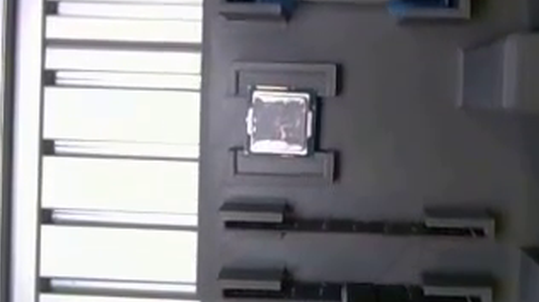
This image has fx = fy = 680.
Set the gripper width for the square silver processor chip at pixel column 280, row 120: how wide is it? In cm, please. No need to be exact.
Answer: 4 cm.
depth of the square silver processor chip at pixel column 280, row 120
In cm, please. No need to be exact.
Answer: 36 cm.
